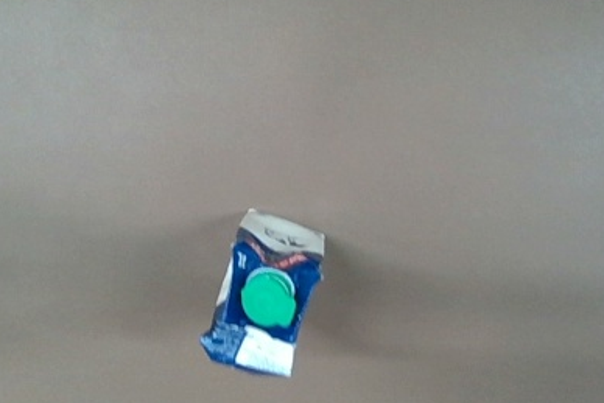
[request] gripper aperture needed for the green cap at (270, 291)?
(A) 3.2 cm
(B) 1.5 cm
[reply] (A)
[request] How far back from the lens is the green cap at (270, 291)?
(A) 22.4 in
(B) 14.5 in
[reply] (B)
